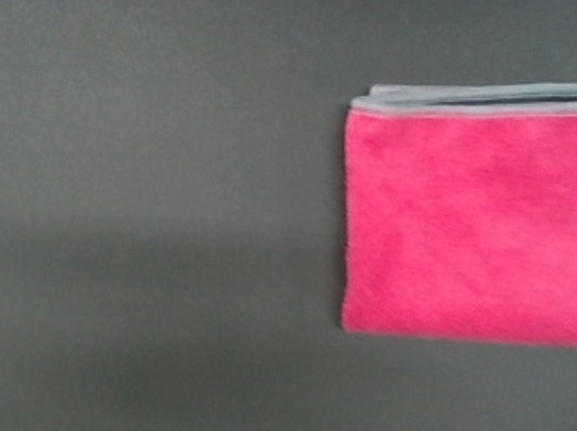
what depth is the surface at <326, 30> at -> 35.8 centimetres
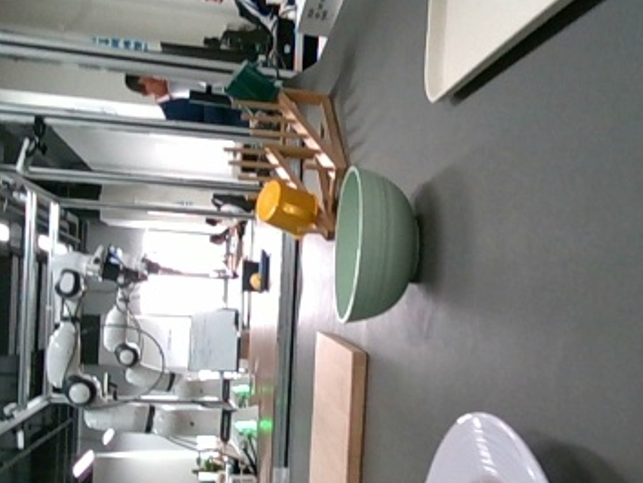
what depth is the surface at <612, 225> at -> 28.4 centimetres
